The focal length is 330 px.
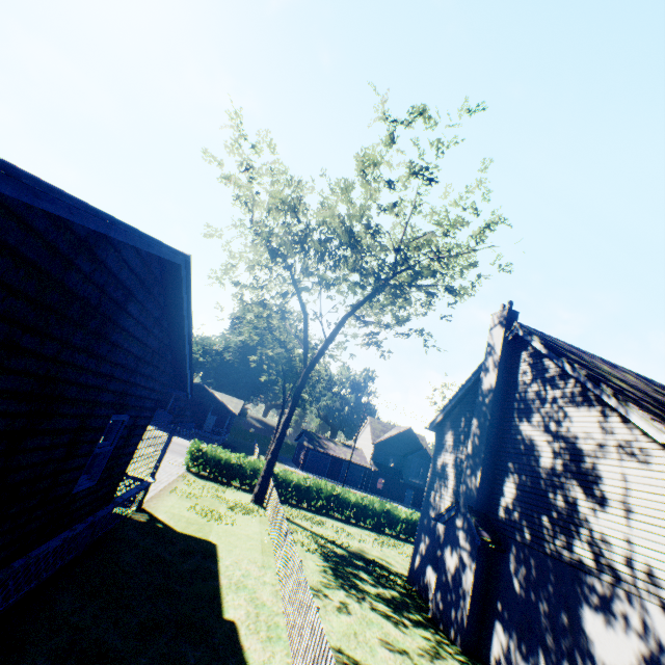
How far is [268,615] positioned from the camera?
8516 millimetres

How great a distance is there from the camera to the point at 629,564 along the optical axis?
7.53 m

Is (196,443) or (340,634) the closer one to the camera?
(340,634)

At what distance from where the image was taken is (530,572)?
966cm

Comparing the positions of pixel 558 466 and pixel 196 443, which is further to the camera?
pixel 196 443

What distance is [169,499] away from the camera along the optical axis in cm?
1505

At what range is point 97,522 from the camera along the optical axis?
8.83 meters

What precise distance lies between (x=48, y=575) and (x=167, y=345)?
5.39 m

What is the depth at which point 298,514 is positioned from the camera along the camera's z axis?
20344mm

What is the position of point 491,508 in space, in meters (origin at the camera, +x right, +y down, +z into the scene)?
(5.70, 6.29, 11.88)

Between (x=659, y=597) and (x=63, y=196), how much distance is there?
11866 millimetres

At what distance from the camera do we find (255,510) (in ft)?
58.4

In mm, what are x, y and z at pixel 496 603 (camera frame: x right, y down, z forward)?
(5087, 8414, 10336)

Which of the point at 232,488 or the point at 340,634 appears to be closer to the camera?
the point at 340,634

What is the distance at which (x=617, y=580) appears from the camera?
7.62 meters

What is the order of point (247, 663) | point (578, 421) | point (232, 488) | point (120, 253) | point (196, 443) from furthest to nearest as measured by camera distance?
point (196, 443) > point (232, 488) > point (578, 421) > point (247, 663) > point (120, 253)

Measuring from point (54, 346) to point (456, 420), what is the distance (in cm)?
1556

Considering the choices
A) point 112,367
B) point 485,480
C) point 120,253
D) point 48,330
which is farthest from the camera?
point 485,480

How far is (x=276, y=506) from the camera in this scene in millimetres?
15930

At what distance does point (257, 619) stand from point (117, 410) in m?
6.12

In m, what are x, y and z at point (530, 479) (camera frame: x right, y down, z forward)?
(6.44, 4.78, 10.82)

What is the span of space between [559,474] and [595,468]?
1.14 meters

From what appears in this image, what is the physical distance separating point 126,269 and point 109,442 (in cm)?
463
